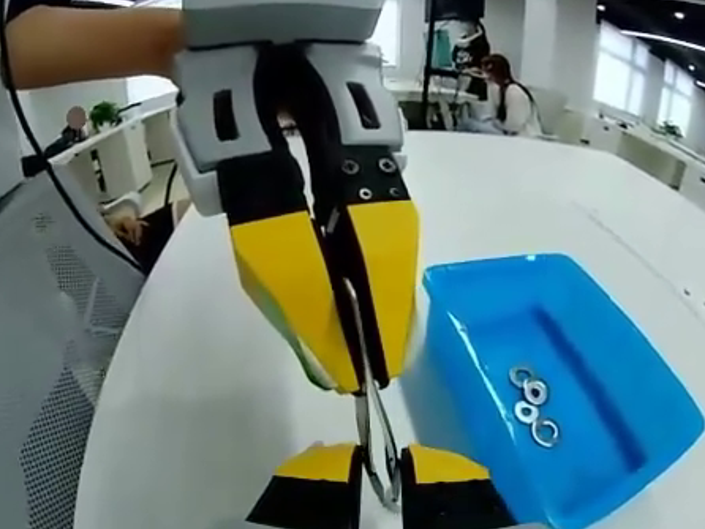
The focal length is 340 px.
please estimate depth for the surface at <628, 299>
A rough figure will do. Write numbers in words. twenty-five centimetres
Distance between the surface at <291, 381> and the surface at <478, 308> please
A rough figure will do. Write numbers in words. fourteen centimetres
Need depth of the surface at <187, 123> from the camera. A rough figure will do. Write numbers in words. nine centimetres
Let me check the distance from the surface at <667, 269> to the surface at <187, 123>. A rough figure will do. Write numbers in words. fifty centimetres
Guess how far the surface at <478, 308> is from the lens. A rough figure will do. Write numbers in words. twenty-two centimetres
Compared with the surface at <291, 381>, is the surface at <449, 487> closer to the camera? yes
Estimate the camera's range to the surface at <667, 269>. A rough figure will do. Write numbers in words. twenty-nine centimetres
